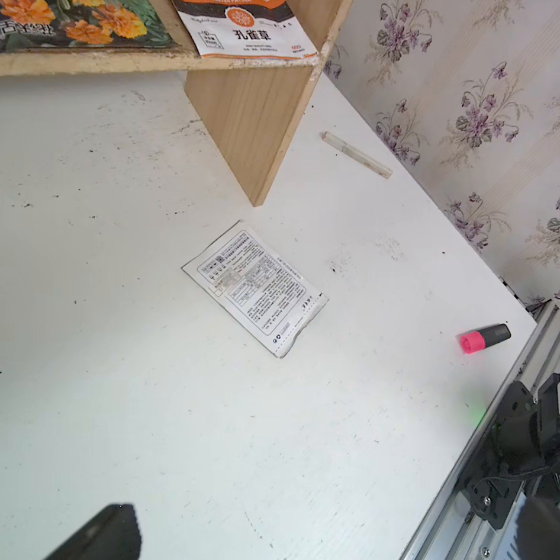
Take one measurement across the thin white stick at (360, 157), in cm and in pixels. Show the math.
Physical span ≈ 13.4 cm
Edges: (322, 133), (390, 176)
Span in pixels = √((390 − 322)² + (176 − 133)²) = 80 px
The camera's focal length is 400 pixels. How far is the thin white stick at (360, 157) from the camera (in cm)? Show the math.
Distance = focal length × physical span ÷ span in pixels = 400 × 13.4 ÷ 80 = 67.0 cm
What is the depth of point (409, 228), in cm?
65.4
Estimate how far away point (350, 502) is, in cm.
41.7
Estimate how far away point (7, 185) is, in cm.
40.4
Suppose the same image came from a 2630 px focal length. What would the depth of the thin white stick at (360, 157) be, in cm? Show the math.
Distance = focal length × physical span ÷ span in pixels = 2630 × 13.4 ÷ 80 = 440.5 cm
